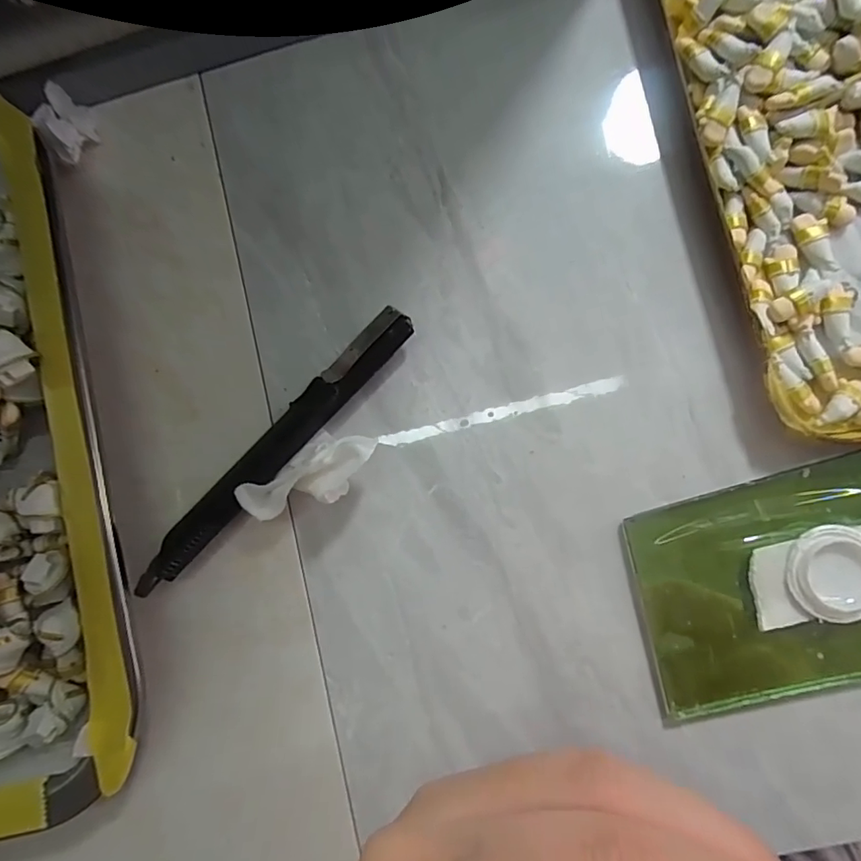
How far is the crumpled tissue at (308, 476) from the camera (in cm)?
17.1
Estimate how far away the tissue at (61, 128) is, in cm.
19.7
